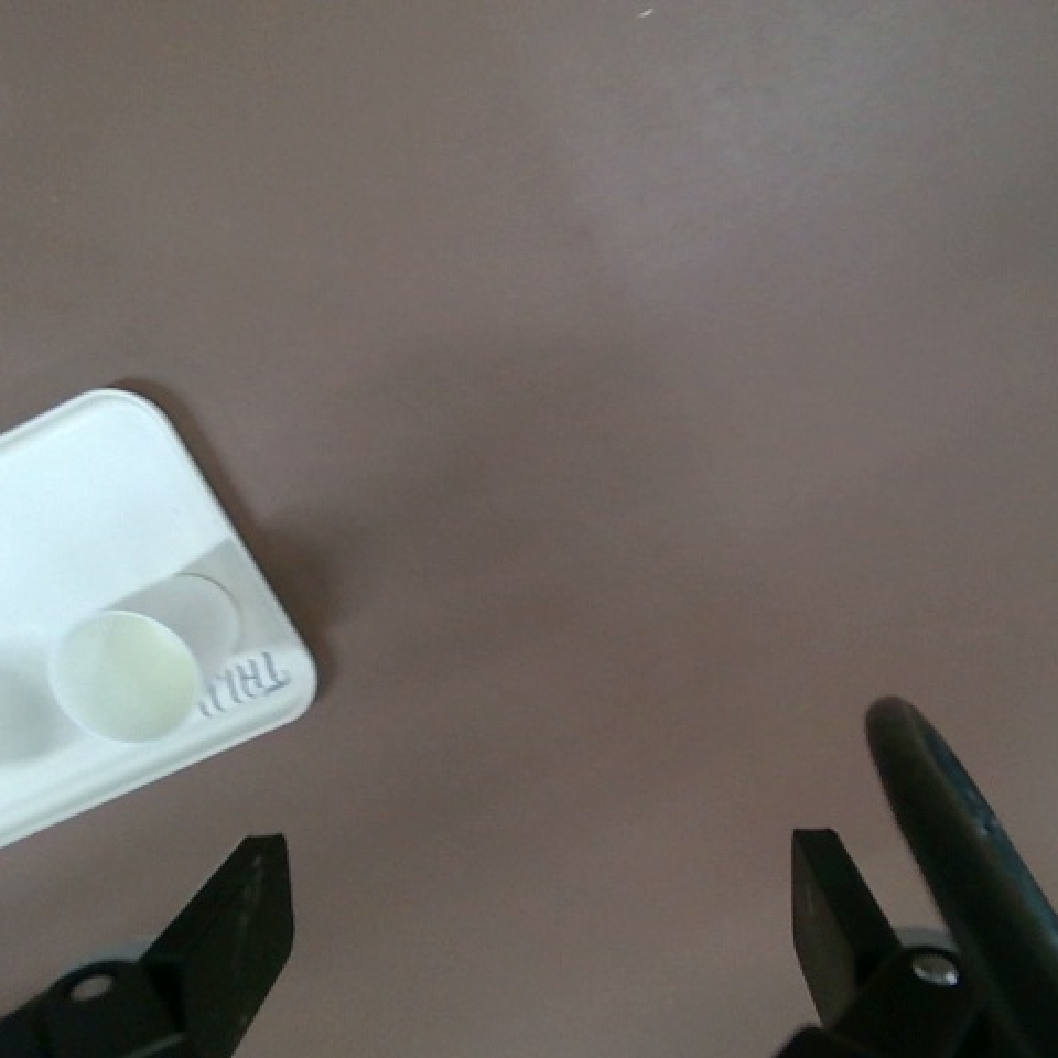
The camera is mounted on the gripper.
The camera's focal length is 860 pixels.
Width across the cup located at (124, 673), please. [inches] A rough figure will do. 3 in.
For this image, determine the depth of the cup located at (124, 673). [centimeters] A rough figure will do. 44 cm.
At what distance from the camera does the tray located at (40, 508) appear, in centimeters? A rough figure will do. 49 cm.
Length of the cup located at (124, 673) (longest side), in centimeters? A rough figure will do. 10 cm.
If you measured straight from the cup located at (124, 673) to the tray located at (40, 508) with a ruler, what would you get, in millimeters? 125 mm.
